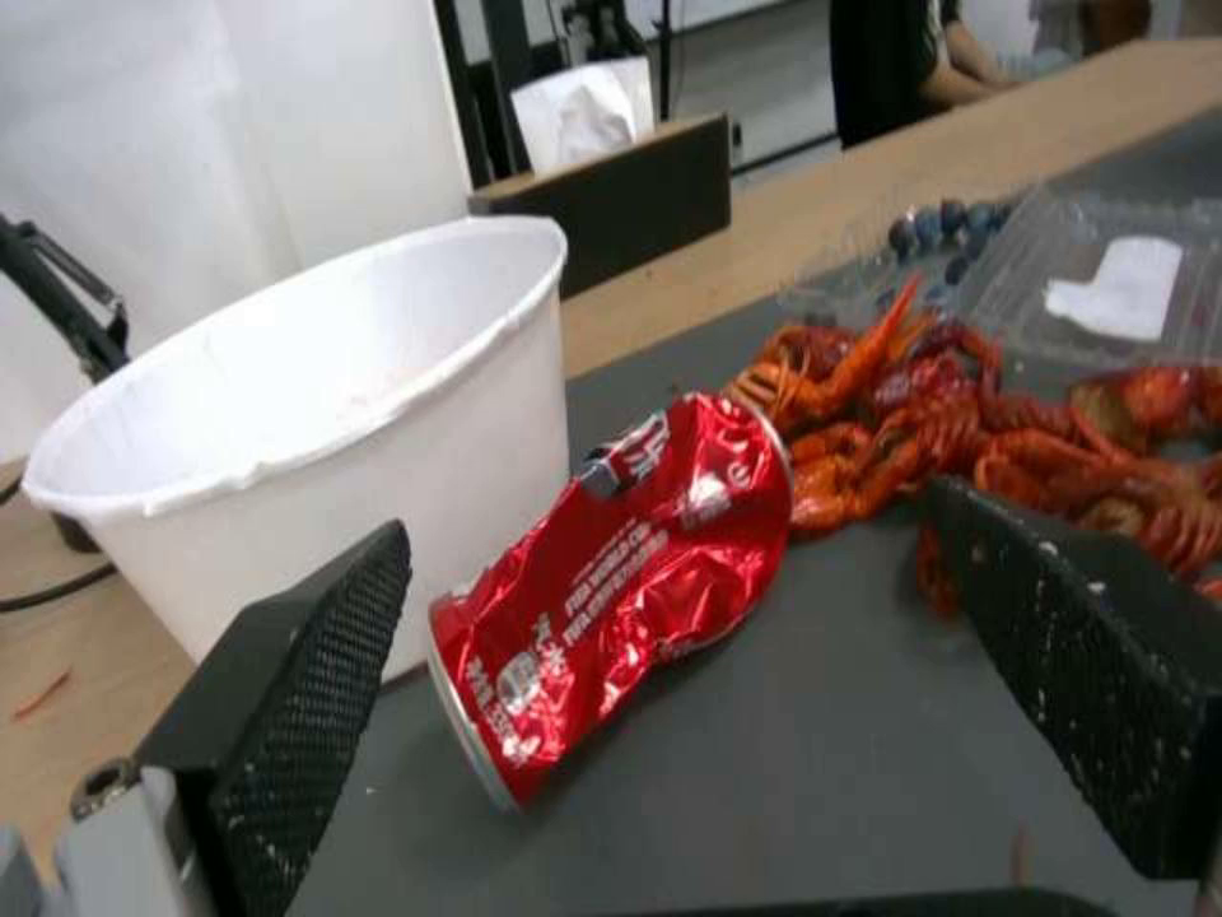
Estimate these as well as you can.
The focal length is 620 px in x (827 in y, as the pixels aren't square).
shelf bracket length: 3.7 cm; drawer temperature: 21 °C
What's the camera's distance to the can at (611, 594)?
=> About 7.6 in.
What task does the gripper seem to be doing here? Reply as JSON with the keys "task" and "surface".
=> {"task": "clearing food scraps and rubbish", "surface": "table"}
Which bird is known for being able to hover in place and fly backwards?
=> The hummingbird can hover in place and fly backwards.
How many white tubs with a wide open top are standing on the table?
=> There is one white tub.
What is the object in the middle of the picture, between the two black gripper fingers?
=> It is a crushed red drink can.
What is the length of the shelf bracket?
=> The shelf bracket is 3.7 cm long.
